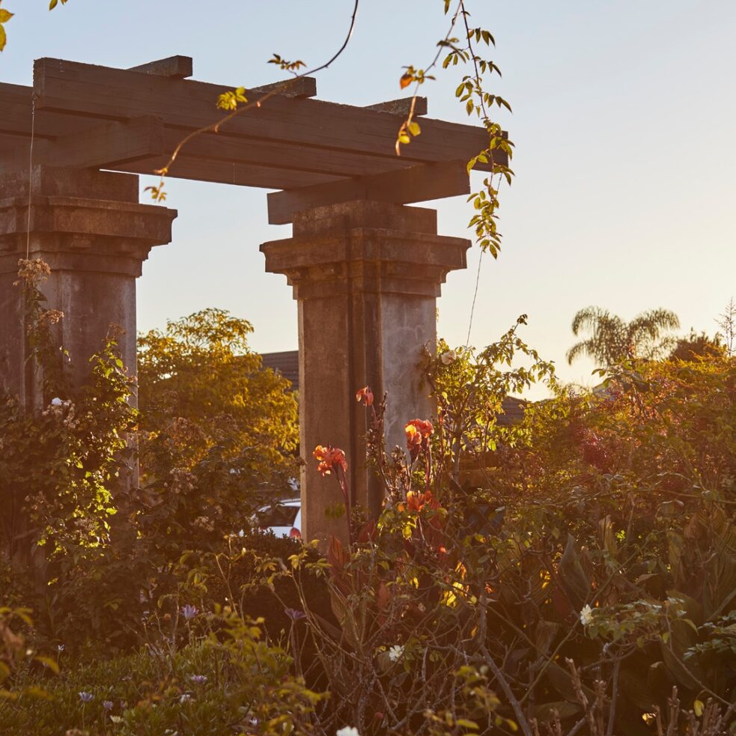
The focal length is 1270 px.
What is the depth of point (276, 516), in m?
8.543
